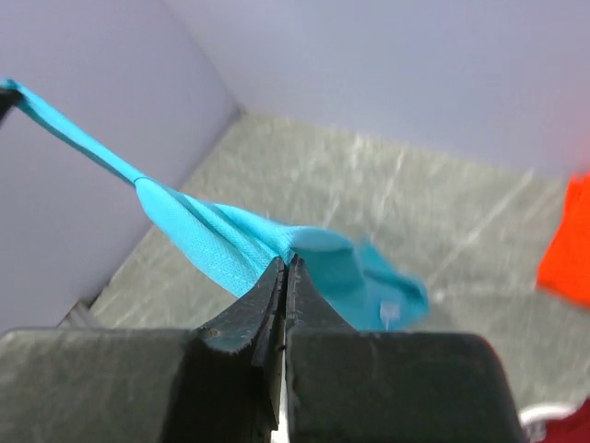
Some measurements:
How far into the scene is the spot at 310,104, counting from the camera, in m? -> It's about 0.887 m away.
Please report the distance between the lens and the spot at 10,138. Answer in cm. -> The depth is 74.8 cm.
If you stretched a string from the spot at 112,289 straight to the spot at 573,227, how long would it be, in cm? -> Somewhere around 98.0 cm.
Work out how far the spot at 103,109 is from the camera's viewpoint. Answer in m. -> Approximately 0.860 m.
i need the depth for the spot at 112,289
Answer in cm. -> It's about 91.8 cm away.
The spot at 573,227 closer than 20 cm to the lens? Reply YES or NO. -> NO.
